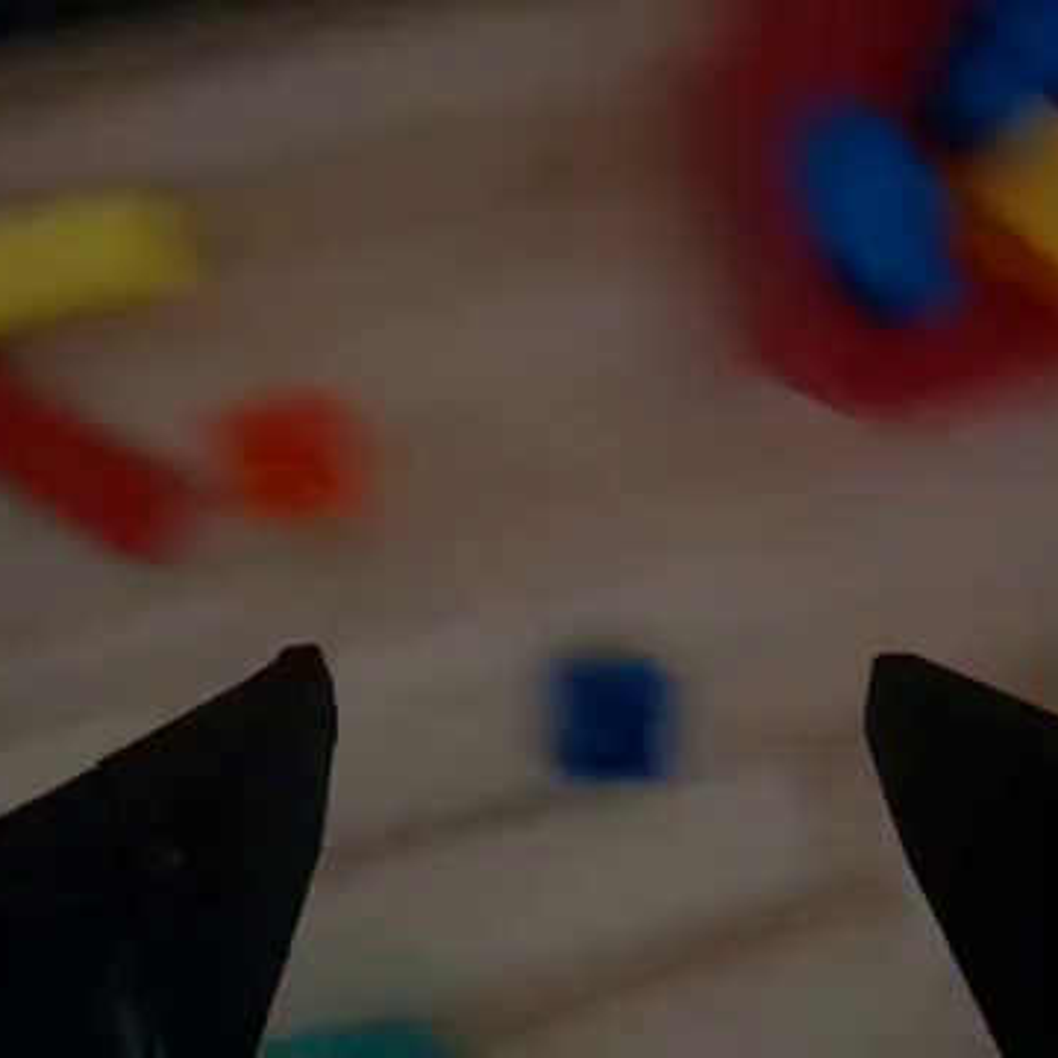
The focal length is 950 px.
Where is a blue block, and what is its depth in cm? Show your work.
Pixel: (615, 695)
Opposite edges: (614, 653), (614, 780)
Size in pixels = 780 - 653 = 127 px
True size ≈ 3.7 cm
Distance = focal length · true size / size in pixels = 950 · 3.7 / 127 = 27.7 cm
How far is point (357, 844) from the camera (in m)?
0.29
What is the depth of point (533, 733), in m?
0.29
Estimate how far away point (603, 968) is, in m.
0.30
